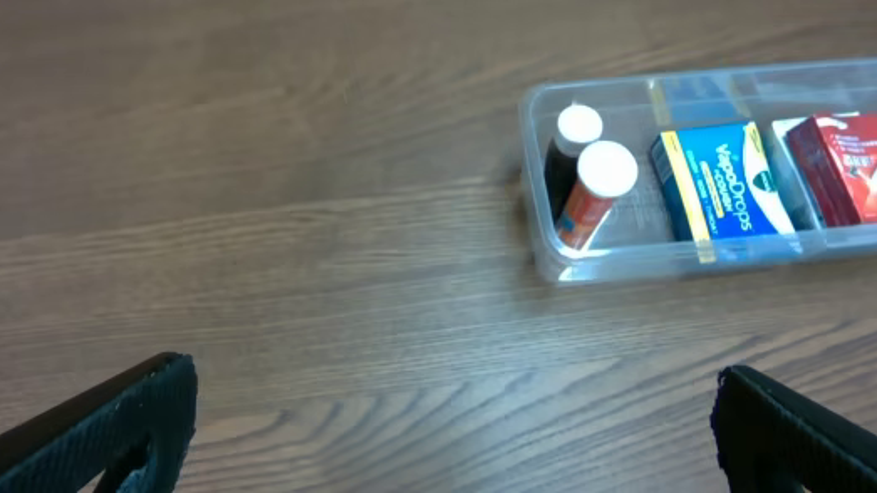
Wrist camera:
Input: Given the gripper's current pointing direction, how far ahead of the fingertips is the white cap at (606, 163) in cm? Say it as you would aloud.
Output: Twenty-two centimetres
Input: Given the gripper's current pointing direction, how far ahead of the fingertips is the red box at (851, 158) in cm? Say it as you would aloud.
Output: Twenty-nine centimetres
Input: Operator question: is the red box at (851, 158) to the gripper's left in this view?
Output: No
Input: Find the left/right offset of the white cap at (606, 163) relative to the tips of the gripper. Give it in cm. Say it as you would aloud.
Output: Right nine centimetres
